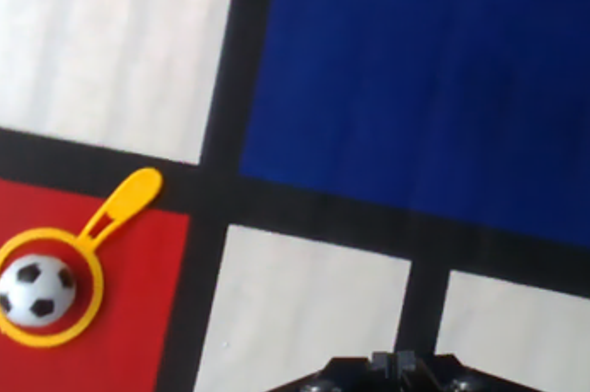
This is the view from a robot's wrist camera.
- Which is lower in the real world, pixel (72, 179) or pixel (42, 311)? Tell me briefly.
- It's pixel (72, 179).
